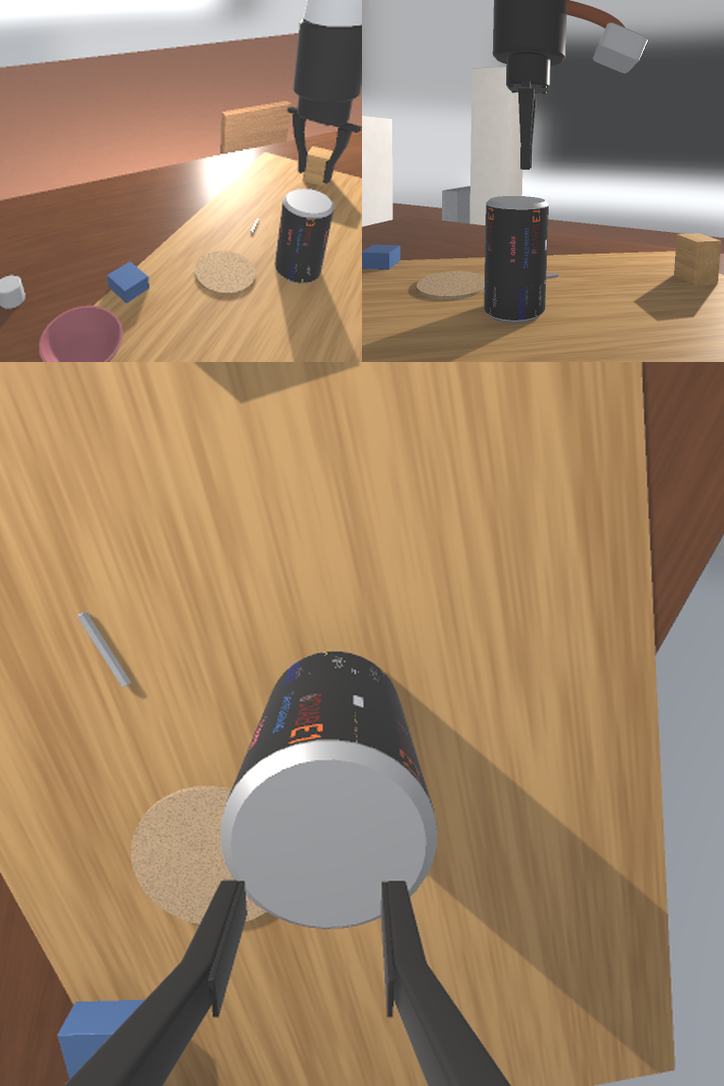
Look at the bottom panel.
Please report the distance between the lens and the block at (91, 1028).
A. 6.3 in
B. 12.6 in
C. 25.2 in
B
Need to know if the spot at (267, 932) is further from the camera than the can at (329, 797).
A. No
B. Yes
B
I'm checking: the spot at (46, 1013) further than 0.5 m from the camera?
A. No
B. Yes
A
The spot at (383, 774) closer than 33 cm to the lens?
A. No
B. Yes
B
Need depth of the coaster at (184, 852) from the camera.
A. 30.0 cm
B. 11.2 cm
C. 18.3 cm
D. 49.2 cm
A
